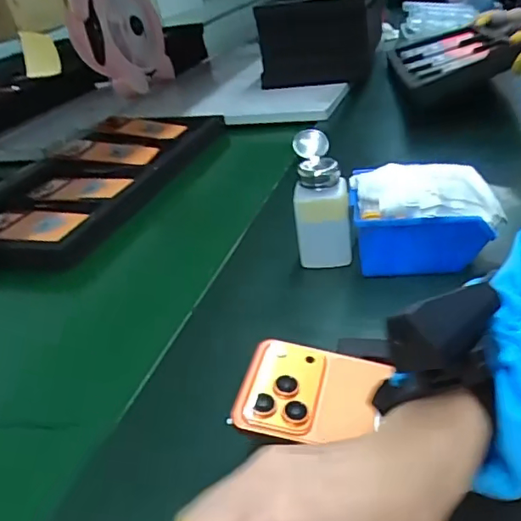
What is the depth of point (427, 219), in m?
0.48
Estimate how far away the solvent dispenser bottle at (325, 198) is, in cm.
52.6
